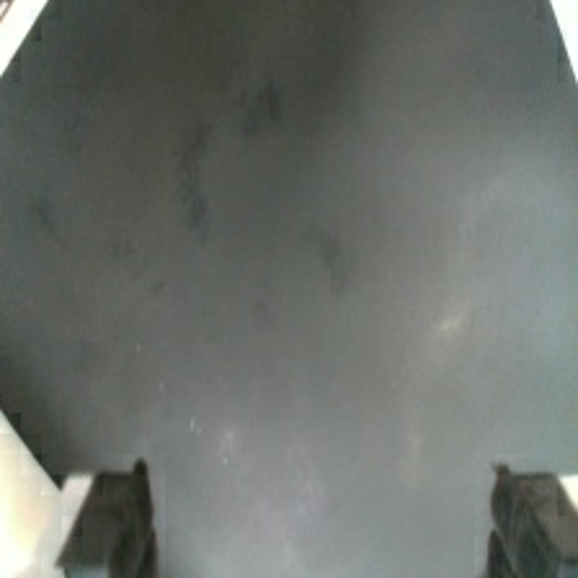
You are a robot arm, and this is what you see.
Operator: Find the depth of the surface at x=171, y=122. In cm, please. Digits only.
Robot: 14.4
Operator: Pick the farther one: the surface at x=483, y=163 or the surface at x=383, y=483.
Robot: surface at x=383, y=483
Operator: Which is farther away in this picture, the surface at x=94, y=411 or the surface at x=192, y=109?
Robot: surface at x=94, y=411
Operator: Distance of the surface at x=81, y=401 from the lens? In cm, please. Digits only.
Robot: 16.7
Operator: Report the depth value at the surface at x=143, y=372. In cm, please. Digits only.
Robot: 16.4
